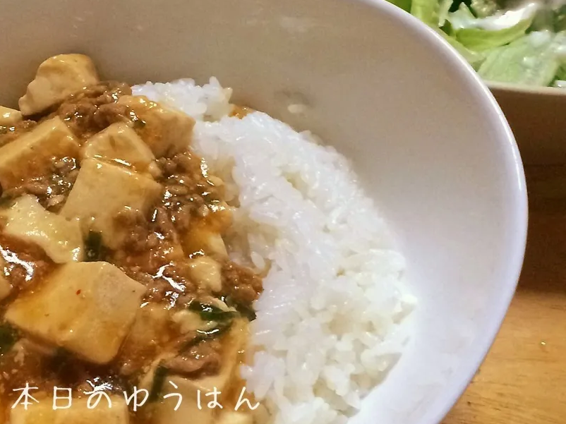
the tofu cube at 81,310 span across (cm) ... 2.2
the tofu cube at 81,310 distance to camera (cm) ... 24.1
